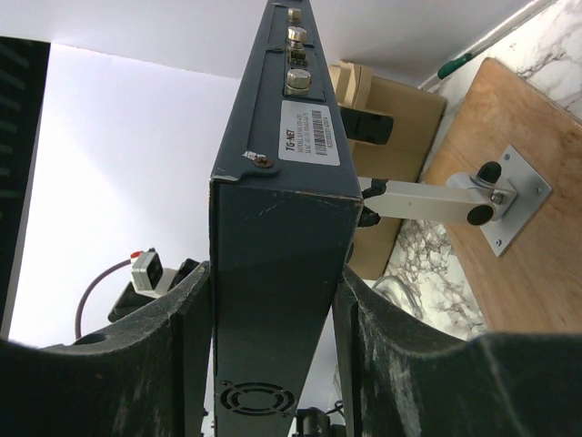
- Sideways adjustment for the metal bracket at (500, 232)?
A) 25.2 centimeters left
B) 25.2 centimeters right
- B
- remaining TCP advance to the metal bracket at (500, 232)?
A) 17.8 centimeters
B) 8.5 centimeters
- A
